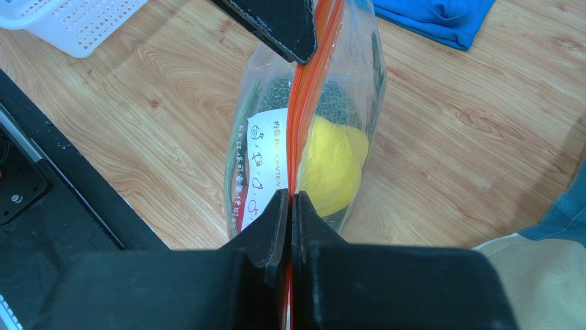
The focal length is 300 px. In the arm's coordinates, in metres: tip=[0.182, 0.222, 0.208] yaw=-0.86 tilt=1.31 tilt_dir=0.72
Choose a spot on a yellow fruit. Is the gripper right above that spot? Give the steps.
Yellow fruit: pixel (336, 148)
Going straight down, the gripper lands at: (300, 253)
Error right in the picture ≈ 0.027 m
Error up in the picture ≈ 0.032 m
Picture right, in the arm's axes = (cos(yaw), sin(yaw)) = (cos(-0.86), sin(-0.86)) = (0.652, -0.758)
Picture up, in the arm's axes = (-sin(yaw), cos(yaw)) = (0.758, 0.652)
Move = error right · picture right + error up · picture up = 0.027 · (0.652, -0.758) + 0.032 · (0.758, 0.652) = (0.042, 0.000) m
New position = tip + move = (0.182, 0.222) + (0.042, 0.000) = (0.224, 0.222) m
Distance to move = √(0.042² + 0.000²) = 0.042 m
Lined up (within 0.02 m)? 0.042 ≥ 0.02, so no
